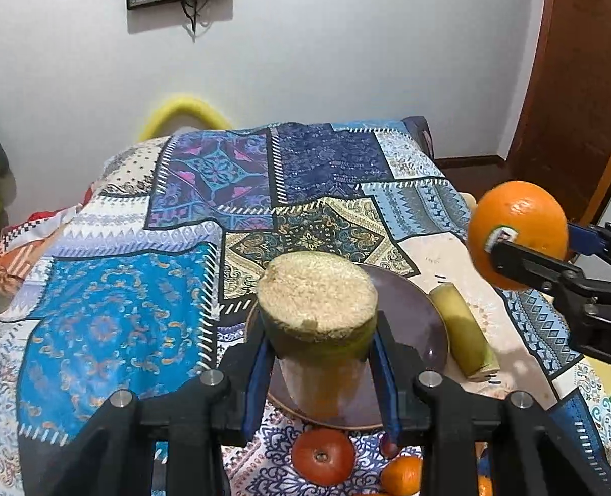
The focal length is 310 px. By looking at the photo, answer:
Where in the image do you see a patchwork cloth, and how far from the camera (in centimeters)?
(120, 319), 27.5 centimeters

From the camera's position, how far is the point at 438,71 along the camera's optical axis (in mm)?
1360

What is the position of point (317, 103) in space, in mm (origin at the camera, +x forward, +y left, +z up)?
(1307, -50, 656)

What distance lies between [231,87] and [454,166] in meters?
1.507

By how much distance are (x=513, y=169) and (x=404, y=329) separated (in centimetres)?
216.3

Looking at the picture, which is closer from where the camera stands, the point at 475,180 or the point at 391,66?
the point at 391,66

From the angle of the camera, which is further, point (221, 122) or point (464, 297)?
point (221, 122)

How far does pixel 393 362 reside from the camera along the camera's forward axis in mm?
83

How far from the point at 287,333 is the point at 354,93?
4.810 ft

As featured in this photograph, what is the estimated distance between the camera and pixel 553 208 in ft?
0.443

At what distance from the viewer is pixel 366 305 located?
0.091m

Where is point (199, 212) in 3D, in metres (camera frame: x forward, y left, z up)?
(0.412, 0.147, 0.048)

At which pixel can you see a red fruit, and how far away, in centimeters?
(322, 455), 18.4 centimeters

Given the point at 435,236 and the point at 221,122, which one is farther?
the point at 221,122

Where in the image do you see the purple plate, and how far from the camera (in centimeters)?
(422, 319), 30.0 centimeters

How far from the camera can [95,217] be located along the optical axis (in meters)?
0.386

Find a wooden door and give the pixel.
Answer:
(590, 66)

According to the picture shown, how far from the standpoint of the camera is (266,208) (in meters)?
0.473

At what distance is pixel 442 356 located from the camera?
0.257m

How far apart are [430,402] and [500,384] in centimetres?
27.2

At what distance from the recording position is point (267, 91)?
1.197 meters
